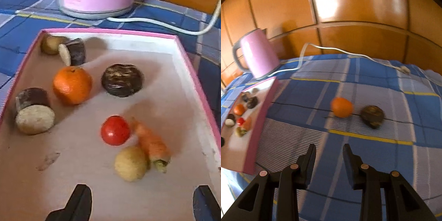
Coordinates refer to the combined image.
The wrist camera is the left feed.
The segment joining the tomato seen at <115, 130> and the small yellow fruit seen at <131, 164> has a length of 3.4 cm.
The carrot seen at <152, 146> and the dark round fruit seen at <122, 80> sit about 8.3 cm from each other.
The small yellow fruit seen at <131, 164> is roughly 2.6 cm across.
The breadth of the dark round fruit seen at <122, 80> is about 4.4 cm.
